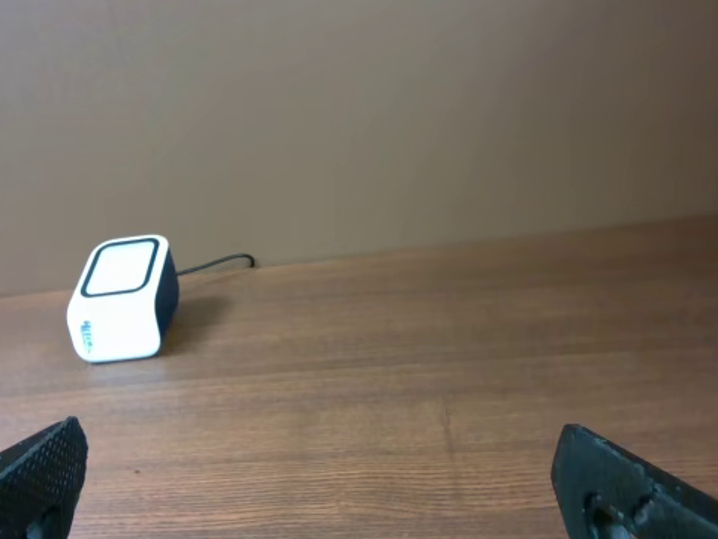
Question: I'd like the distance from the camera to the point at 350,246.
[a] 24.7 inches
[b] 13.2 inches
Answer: a

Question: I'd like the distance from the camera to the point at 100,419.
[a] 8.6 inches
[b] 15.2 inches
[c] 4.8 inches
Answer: b

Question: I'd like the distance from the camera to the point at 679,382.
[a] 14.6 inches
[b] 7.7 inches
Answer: a

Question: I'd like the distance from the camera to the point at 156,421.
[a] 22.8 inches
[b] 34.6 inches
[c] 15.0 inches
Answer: c

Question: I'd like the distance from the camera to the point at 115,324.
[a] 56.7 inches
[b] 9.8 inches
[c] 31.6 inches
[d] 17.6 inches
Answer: d

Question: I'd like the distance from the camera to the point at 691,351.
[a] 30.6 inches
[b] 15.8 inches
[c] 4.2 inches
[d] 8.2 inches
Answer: b

